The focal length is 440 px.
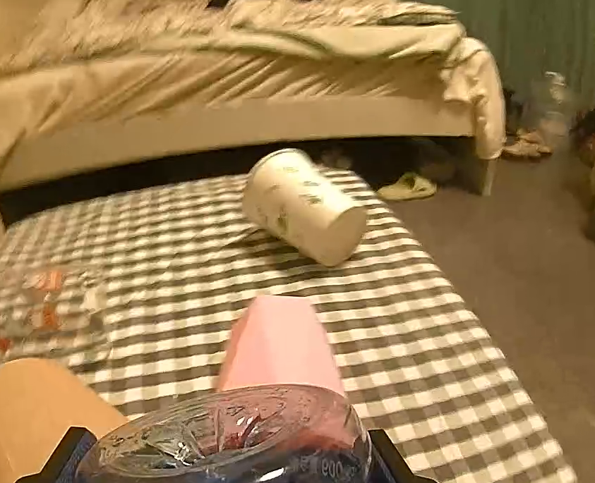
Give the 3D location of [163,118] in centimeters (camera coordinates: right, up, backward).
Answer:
(-39.7, 39.2, -126.6)

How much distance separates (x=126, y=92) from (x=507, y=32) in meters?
2.982

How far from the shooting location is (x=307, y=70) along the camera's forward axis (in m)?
1.301

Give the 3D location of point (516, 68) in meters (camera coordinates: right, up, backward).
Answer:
(1.785, 1.454, -2.994)

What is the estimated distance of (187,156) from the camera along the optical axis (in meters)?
1.603

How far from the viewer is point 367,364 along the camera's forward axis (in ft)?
0.819

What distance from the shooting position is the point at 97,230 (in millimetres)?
384

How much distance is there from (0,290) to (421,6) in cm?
151.7

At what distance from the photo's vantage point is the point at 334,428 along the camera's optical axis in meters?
0.090

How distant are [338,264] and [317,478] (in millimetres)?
262

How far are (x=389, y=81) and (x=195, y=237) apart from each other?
1195 mm

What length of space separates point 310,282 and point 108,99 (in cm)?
116.5

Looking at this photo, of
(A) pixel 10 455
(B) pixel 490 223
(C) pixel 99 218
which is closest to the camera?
(A) pixel 10 455

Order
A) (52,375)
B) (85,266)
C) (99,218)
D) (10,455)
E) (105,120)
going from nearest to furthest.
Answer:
(10,455) → (52,375) → (85,266) → (99,218) → (105,120)

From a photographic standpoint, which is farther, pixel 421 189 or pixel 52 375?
pixel 421 189

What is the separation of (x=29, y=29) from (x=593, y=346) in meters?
2.902

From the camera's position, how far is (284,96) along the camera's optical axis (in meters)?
1.326

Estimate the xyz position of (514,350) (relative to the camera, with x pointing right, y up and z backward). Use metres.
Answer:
(0.545, -0.238, -0.953)

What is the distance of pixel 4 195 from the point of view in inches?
53.68

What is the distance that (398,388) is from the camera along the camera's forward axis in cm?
23.4

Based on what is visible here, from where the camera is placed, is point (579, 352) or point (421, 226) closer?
point (579, 352)

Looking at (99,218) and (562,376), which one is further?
(562,376)

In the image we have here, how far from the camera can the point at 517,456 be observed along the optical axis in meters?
0.192
